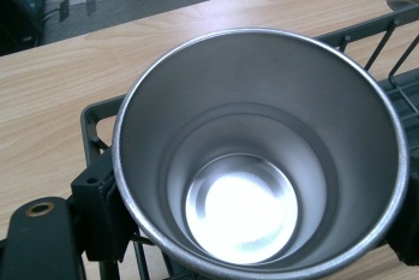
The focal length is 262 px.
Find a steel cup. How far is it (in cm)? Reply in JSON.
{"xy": [255, 158], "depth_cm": 13.2}
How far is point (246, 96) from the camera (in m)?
0.096
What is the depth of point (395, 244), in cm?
7.3
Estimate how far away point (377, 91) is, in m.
0.068
